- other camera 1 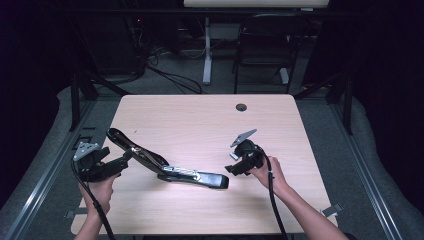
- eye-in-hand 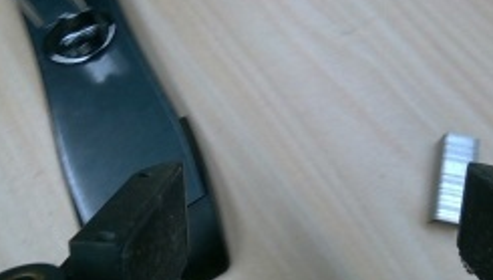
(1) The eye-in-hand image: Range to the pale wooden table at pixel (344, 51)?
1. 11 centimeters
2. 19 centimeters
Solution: 2. 19 centimeters
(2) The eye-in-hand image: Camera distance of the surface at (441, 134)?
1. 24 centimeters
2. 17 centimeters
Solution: 2. 17 centimeters
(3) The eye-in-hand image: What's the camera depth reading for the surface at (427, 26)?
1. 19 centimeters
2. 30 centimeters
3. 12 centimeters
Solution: 1. 19 centimeters
